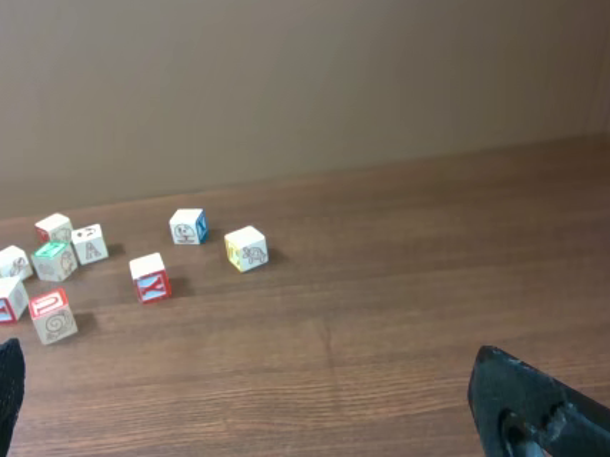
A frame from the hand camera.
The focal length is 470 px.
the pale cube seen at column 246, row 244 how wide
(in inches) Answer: 1.6 inches
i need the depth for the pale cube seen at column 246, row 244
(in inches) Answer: 17.7 inches
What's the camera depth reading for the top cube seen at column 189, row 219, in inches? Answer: 20.0 inches
